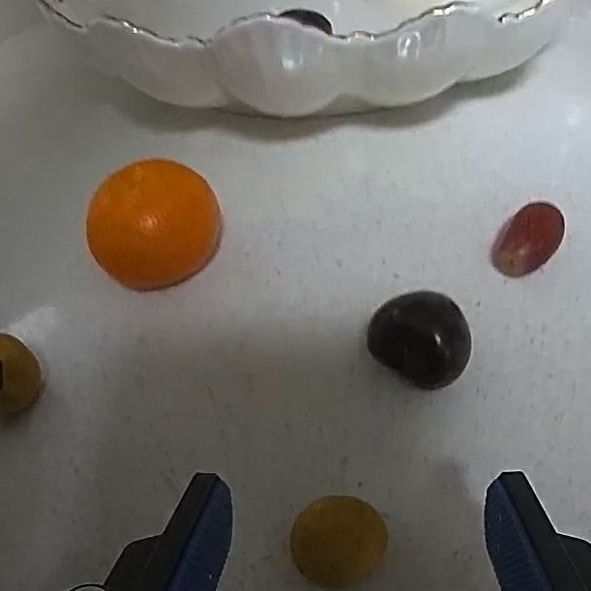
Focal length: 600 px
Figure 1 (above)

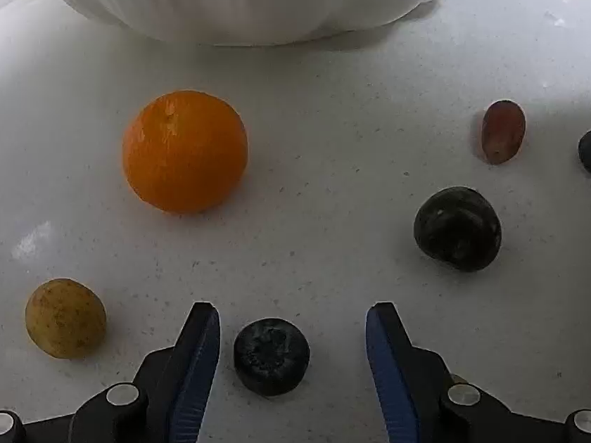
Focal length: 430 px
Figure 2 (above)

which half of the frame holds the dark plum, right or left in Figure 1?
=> right
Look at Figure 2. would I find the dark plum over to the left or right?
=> right
